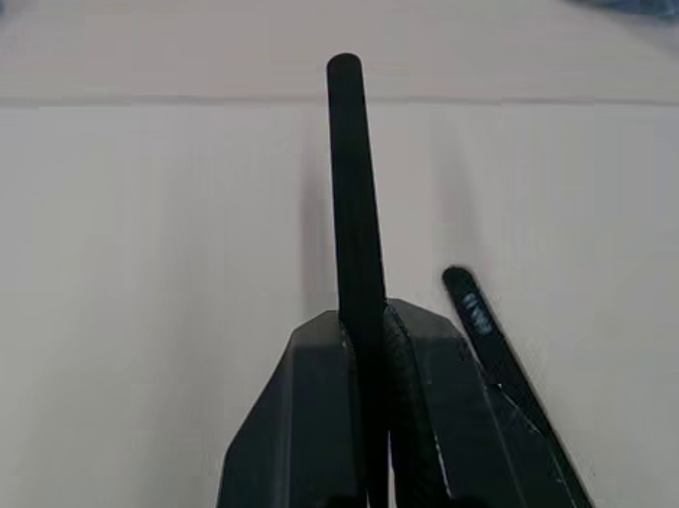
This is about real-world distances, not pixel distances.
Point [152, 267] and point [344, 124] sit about 8.1 centimetres from each other.
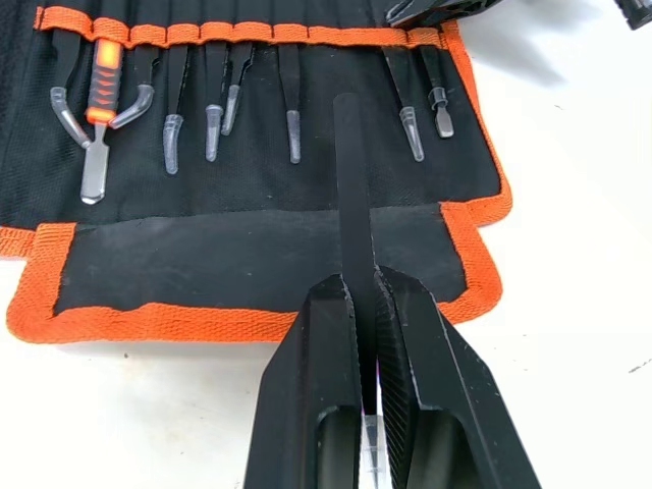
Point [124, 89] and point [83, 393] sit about 11.5 centimetres from each other.
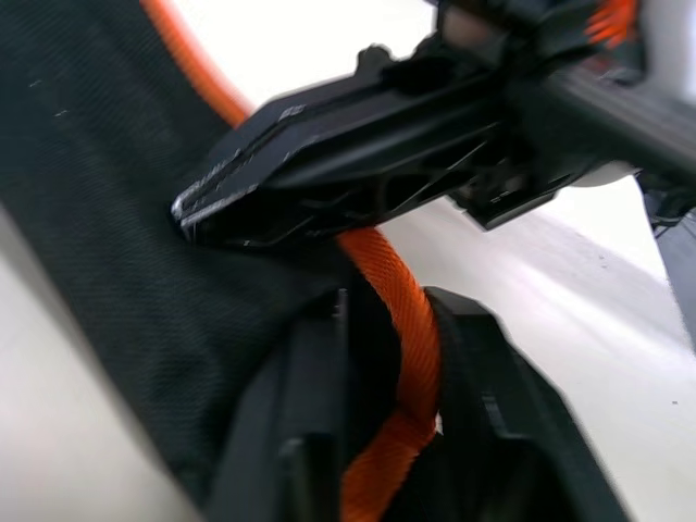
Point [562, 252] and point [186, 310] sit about 17.8 centimetres from each other.
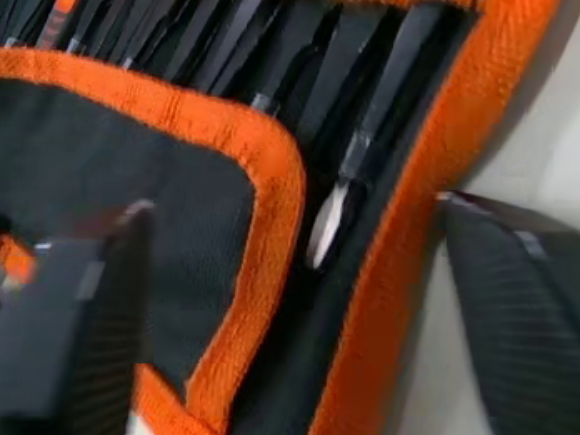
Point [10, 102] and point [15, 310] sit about 15.3 centimetres from each other.
